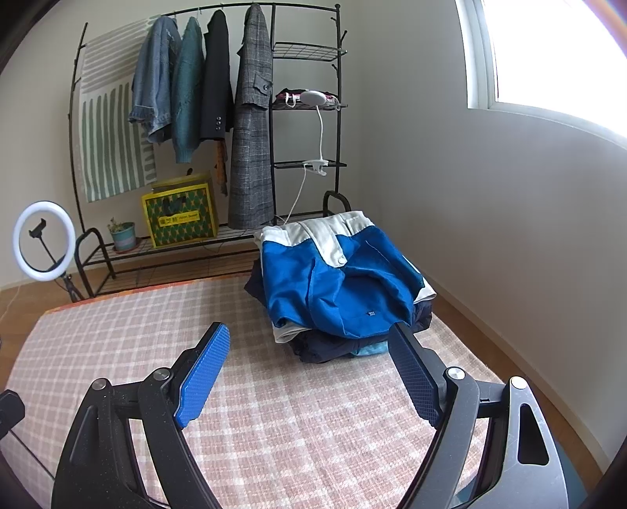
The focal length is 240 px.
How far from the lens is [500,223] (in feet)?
2.20

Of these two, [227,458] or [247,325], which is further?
[247,325]

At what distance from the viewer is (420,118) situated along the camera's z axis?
935mm

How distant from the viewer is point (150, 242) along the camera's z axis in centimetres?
103.4

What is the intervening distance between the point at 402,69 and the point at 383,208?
86.0 centimetres

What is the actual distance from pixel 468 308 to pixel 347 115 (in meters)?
1.34

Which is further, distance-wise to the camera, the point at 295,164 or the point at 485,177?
the point at 295,164

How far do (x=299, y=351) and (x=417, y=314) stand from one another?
20.7cm

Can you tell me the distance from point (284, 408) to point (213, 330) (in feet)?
0.87

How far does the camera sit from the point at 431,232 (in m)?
1.05

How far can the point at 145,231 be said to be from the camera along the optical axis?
113.6cm

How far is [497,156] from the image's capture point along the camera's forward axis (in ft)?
2.03

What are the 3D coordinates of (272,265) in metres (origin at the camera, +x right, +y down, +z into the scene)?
(-0.061, 0.009, 0.396)

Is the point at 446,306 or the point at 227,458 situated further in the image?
the point at 446,306

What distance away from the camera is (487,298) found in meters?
0.77

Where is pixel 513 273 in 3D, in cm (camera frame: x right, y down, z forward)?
(73.3, 4.9, 63.7)

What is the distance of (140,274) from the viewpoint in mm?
1130
